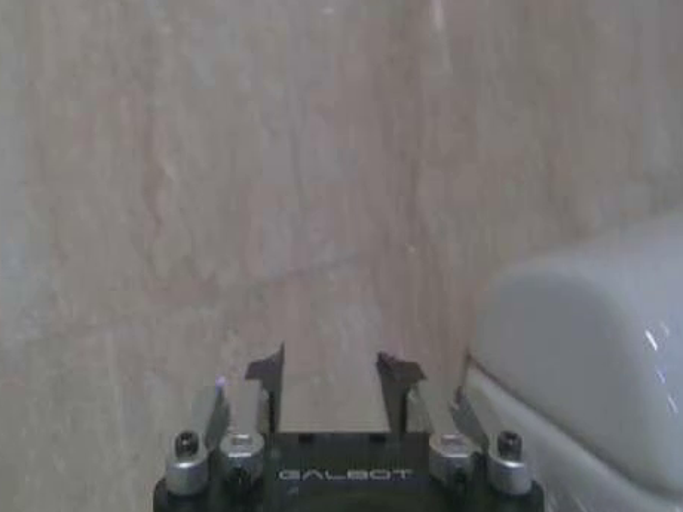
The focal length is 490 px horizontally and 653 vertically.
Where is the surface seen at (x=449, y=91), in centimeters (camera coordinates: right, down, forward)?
(7.6, -8.8, 34.5)

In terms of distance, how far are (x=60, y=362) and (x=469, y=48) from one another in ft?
1.03

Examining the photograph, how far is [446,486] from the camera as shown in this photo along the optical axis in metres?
0.13

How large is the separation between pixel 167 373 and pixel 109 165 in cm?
10.2

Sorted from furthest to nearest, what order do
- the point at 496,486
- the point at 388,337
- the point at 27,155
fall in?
the point at 388,337 > the point at 27,155 > the point at 496,486

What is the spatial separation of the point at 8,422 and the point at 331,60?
258mm

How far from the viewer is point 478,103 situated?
0.35 m

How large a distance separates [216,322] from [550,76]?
27.9 cm

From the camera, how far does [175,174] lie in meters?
0.29

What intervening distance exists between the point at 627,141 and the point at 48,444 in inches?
17.29

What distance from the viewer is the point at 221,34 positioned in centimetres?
30.1

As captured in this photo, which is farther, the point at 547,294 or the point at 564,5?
the point at 564,5

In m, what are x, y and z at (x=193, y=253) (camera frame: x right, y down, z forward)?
(-0.094, -0.001, 0.299)

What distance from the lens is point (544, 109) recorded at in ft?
1.20

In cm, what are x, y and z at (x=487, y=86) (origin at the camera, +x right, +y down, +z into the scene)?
(10.5, -9.2, 35.3)

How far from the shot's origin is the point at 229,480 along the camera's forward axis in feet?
0.42

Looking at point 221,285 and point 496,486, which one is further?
point 221,285

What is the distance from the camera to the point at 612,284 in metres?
0.29

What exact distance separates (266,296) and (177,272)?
0.06 metres

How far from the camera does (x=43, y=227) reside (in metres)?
0.28

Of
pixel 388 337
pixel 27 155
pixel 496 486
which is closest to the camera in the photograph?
pixel 496 486

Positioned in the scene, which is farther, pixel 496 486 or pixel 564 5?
pixel 564 5

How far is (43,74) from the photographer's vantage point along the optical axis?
10.82 inches
